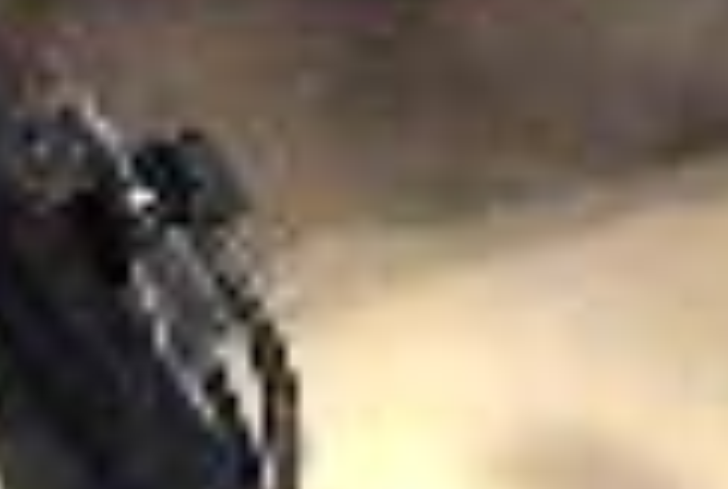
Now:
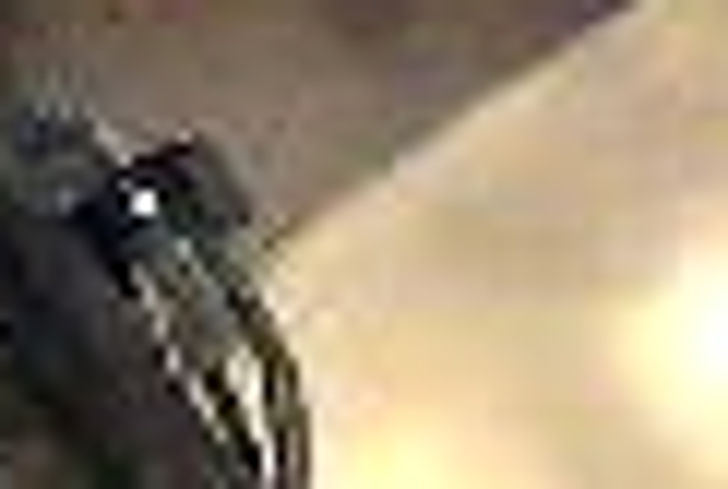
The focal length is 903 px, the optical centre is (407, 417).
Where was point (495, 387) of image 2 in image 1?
[513, 398]
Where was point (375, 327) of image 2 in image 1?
[373, 329]
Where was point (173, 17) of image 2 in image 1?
out of view
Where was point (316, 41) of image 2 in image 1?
out of view
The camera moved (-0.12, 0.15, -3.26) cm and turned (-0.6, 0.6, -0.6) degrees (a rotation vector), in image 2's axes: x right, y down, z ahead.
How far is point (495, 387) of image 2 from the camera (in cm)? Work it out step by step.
In image 1: (513, 398)
Lens distortion: small
Corrected for the turn = (513, 398) rotated by (0.6, -0.6, 0.6) degrees = (504, 390)
Shift in x = 504 - 495 = 9 px, too small to triangulate
Depth by eye ≈ 23.5 cm
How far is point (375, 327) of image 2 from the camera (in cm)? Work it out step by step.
In image 1: (373, 329)
Lens distortion: small
Corrected for the turn = (373, 329) rotated by (0.6, -0.6, 0.6) degrees = (364, 319)
Shift in x = 364 - 375 = -11 px
Pixels from centre = 364 - 407 = -43 px
Depth = (focal length · move right - pixels from centre · move ahead) / shift = (903 · (-0.12) - (-43) · (-3.26)) / (-11) = (-108.36 - 140.18) / (-11) = -248.54 / (-11) = 22.6 cm
